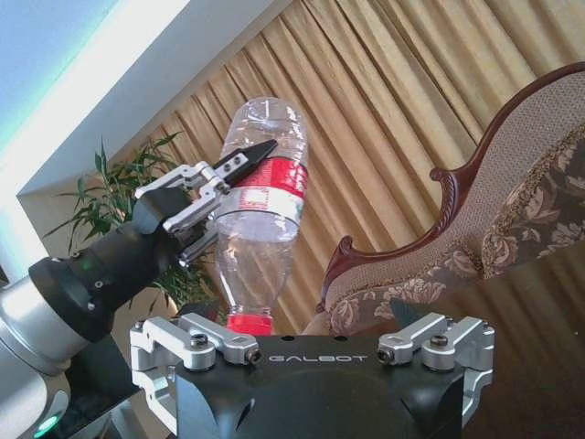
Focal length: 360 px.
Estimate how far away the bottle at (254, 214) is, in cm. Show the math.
Actual span ≈ 6.1 cm
Endpoints: (217, 211), (299, 219)
Span in pixels = √((299 − 217)² + (219 − 211)²) = 82 px
Depth = focal length × actual span / span in pixels = 360 × 6.1 / 82 = 26.8 cm
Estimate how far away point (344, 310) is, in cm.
164.7
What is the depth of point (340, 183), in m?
2.385
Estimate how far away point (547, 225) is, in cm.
125.7
